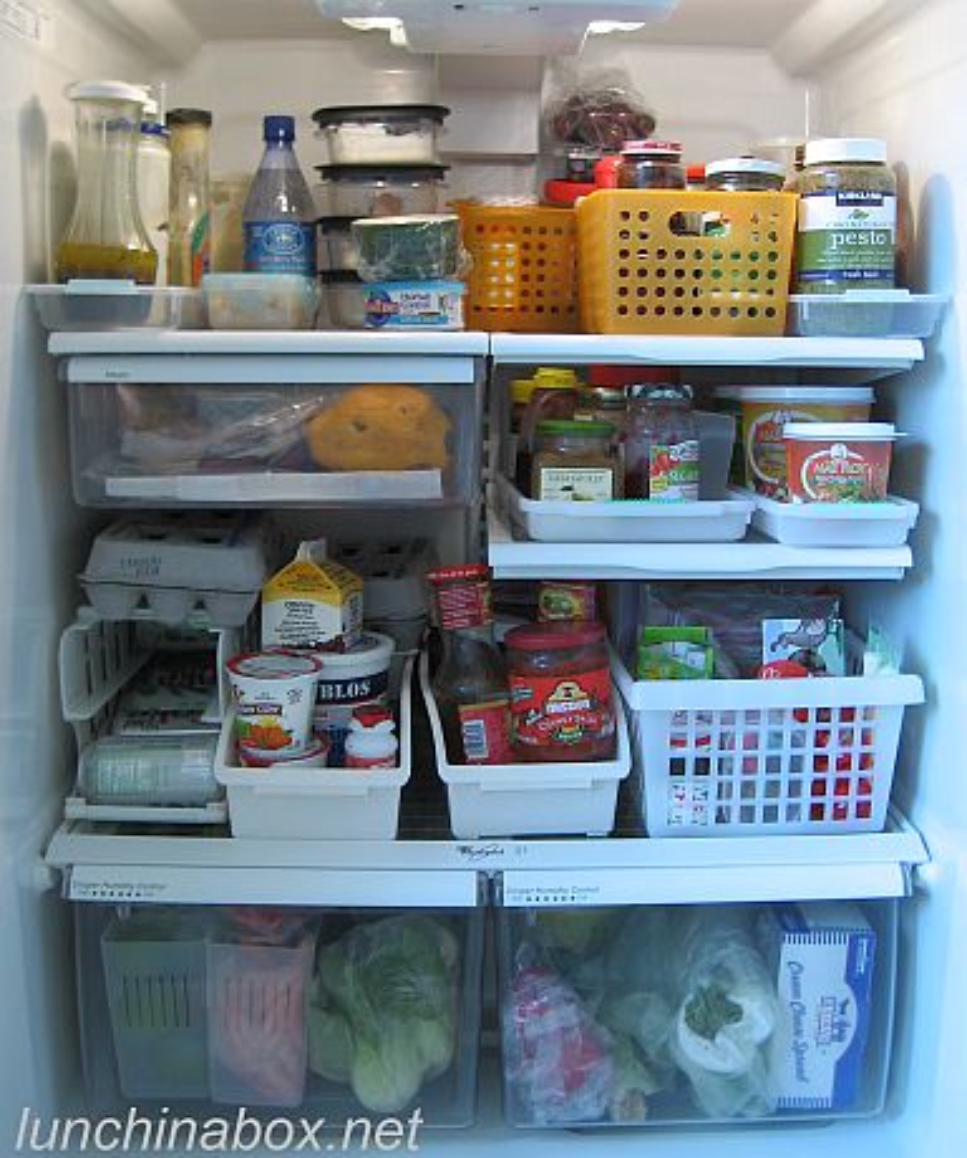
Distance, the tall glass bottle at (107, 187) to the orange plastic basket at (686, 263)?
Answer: About 0.51 metres.
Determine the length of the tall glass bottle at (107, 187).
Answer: About 0.17 metres.
